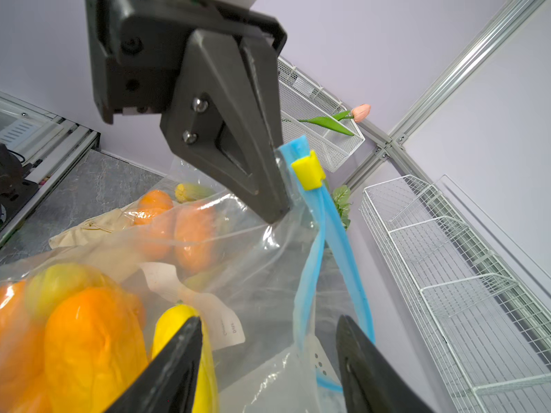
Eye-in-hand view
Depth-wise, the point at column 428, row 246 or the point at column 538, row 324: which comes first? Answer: the point at column 538, row 324
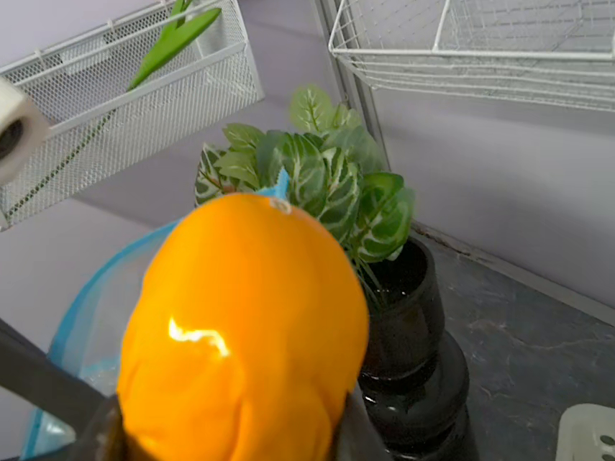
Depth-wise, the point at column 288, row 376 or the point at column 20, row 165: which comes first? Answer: the point at column 288, row 376
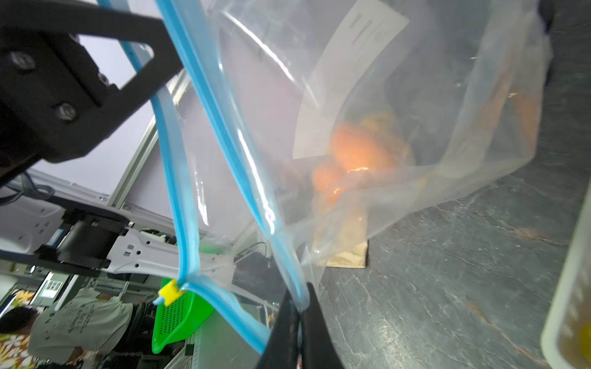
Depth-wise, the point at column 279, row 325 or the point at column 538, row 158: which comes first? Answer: the point at column 279, row 325
